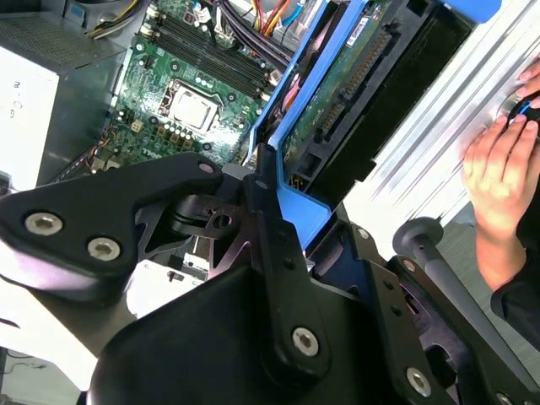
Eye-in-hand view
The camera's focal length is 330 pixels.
3D dist the spot at (x=60, y=14) to the spot at (x=399, y=269): 0.44 metres.
the spot at (x=40, y=100) camera distance: 0.27 metres.
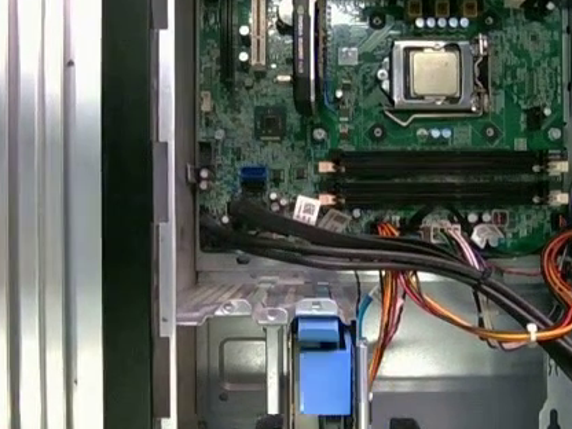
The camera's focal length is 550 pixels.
3D dist the spot at (x=264, y=121) to the spot at (x=305, y=402): 0.20 metres.
the spot at (x=472, y=55) camera distance: 0.35 metres.
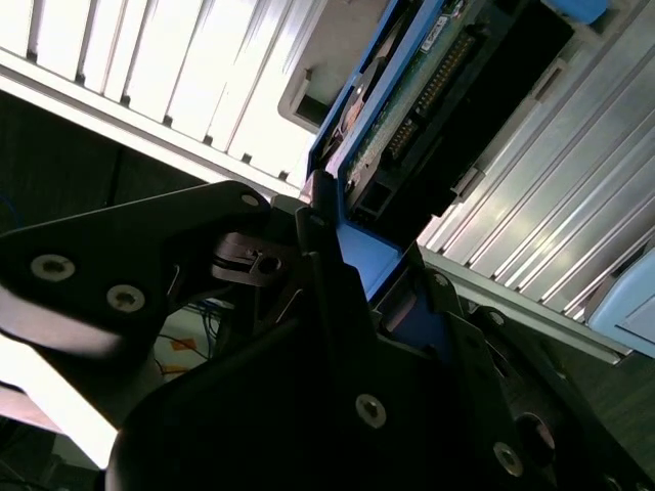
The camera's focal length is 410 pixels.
3D dist the spot at (x=195, y=212) to the spot at (x=615, y=326): 0.55 metres.
the spot at (x=195, y=212) camera distance: 0.10 metres.
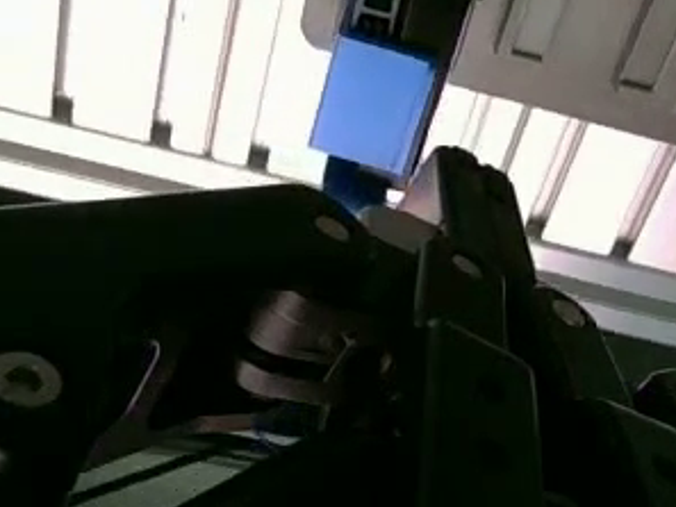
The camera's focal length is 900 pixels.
3D dist the spot at (x=524, y=85) to the spot at (x=674, y=133): 0.06 metres.
the spot at (x=674, y=133) camera distance: 0.34 metres.
